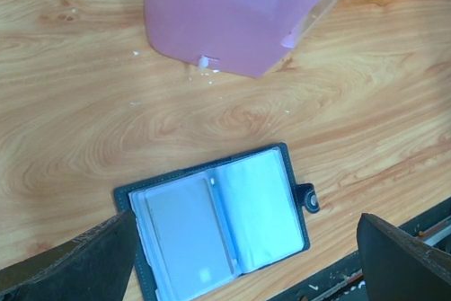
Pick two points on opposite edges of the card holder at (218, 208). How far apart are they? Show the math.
Physical size ≈ 10.0 cm
Edges: (206, 164), (238, 276)
Size in the image = √((238 − 206)² + (276 − 164)²) = 116 px
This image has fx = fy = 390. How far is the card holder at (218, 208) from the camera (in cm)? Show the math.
Depth = focal length × physical size / size in the image = 390 × 10.0 / 116 = 33.6 cm
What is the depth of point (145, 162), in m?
0.305
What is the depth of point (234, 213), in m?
0.328
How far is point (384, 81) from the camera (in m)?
0.441
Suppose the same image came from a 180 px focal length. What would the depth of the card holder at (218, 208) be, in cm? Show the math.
Depth = focal length × physical size / size in the image = 180 × 10.0 / 116 = 15.5 cm
